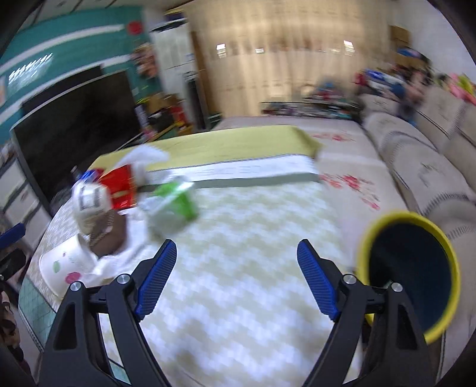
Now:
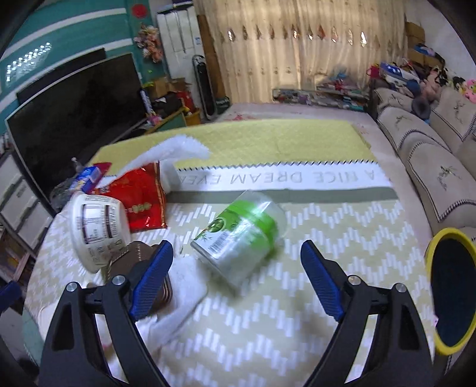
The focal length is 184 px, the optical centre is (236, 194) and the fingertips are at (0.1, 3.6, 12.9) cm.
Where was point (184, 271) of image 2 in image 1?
[138, 229]
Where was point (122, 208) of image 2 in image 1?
[106, 192]
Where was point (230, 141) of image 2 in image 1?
[191, 149]
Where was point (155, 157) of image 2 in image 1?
[129, 160]
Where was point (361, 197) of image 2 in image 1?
[277, 181]
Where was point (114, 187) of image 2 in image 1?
[101, 180]
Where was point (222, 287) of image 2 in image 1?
[160, 238]
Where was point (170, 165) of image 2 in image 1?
[141, 167]
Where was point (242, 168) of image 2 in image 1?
[190, 168]
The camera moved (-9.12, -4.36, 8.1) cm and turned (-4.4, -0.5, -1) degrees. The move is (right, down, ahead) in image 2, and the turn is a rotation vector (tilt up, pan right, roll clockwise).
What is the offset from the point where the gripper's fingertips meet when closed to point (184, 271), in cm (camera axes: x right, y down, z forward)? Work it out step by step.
Match in image 1: (138, 229)
Lens distortion: large, but it has little effect on this depth
Corrected for the turn = (138, 229) rotated by (4.4, 0.5, 1) degrees = (141, 213)
Shift in y = 213 - 271 = -58 px
Pixels from centre = 213 - 194 = 19 px
Depth = (focal length × move down - pixels from centre × move ahead) / shift = (184 × (-4.36) - 19 × 8.1) / (-58) = (-802.24 - 153.9) / (-58) = -956.14 / (-58) = 16.5 cm
Right of the camera ≈ -5.2 cm
Down from the camera ≈ 7.6 cm
Offset = (right, down, depth) - fingertips = (-5.2, 7.6, 16.5) - (0.1, 3.6, 12.9) = (-5.3, 4.0, 3.6) cm
Between the fingers? no
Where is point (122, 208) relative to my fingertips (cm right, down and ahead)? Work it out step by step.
Match in image 1: (106, 192)
Lens distortion: too large to triangulate
Depth ≈ 18.4 cm
Right of the camera ≈ -13.3 cm
Down from the camera ≈ 1.6 cm
Offset = (right, down, depth) - fingertips = (-13.3, 1.6, 18.4) - (0.1, 3.6, 12.9) = (-13.4, -2.0, 5.5) cm
Between the fingers? no
